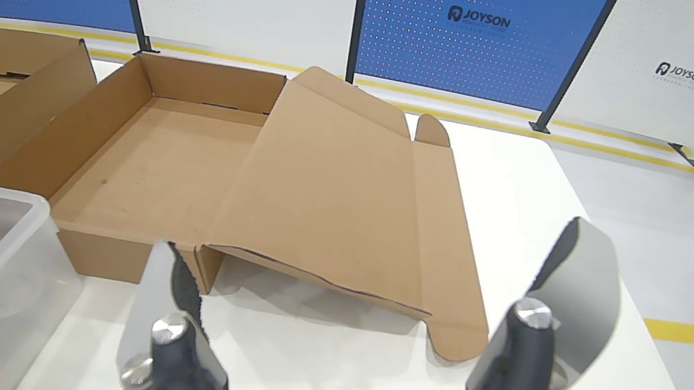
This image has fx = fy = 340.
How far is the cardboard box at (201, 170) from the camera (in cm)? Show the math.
Actual span ≈ 48.2 cm
Edge pixels: (37, 132), (468, 233)
Span in the image = √((468 − 37)² + (233 − 132)²) = 443 px
Depth = focal length × actual span / span in the image = 340 × 48.2 / 443 = 37.0 cm
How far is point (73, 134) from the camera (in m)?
0.36
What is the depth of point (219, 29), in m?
2.22
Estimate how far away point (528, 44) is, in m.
2.12
